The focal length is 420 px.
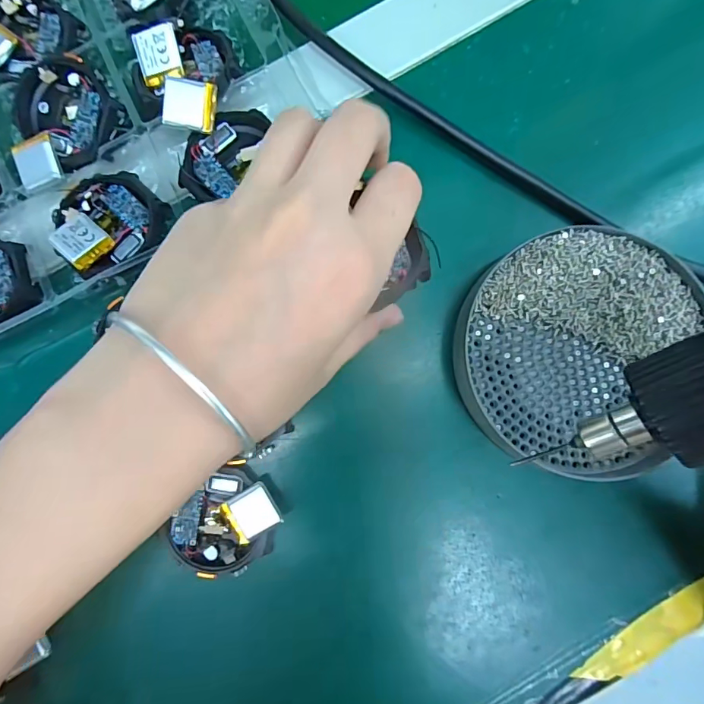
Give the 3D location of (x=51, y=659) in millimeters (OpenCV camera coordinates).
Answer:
(-142, 145, 181)

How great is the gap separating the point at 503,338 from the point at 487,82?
0.136m

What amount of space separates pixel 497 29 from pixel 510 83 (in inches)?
1.24

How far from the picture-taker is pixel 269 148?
139 mm

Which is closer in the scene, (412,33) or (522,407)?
(522,407)

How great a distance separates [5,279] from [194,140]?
0.113 metres

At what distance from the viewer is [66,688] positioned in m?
0.182

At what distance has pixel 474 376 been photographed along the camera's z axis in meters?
0.209

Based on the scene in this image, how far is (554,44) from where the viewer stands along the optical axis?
24.0 cm

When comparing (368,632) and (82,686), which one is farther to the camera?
(368,632)

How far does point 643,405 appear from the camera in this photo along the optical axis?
0.129m

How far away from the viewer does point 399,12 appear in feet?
0.775

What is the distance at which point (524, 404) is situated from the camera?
0.688ft

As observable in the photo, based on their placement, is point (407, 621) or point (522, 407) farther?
point (407, 621)

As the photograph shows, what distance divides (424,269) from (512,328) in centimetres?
7.2

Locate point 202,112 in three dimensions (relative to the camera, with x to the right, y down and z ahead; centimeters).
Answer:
(-7.0, -11.1, 19.5)

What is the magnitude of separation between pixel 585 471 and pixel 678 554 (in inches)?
2.51

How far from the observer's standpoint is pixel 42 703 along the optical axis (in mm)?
175

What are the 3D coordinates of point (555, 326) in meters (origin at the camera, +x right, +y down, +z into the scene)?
(0.095, -0.012, 0.213)

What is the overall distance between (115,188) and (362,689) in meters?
0.304

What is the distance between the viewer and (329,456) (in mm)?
266

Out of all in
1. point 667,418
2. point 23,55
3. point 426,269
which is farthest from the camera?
point 23,55

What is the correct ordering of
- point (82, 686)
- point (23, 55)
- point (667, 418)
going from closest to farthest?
1. point (667, 418)
2. point (82, 686)
3. point (23, 55)
